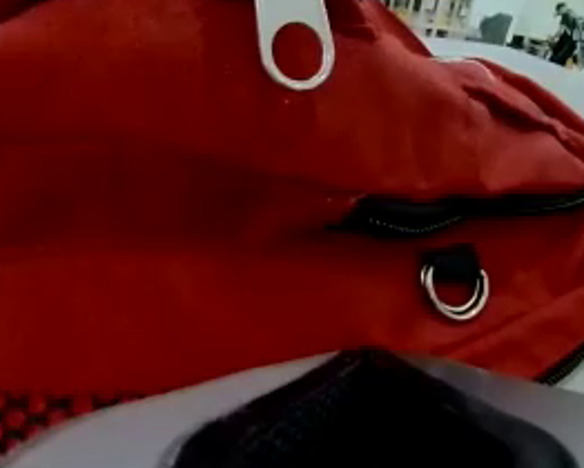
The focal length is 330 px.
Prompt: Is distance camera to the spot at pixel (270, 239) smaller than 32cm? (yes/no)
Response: Yes.

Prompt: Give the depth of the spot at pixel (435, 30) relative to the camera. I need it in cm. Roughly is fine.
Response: I'd say 214cm.

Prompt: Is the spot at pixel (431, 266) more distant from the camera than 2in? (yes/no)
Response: Yes.

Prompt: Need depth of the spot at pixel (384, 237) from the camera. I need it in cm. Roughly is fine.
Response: Approximately 13cm.

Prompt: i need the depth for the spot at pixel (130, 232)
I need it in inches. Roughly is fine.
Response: 5in from the camera.

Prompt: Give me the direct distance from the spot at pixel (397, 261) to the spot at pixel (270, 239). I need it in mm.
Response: About 50mm apart.

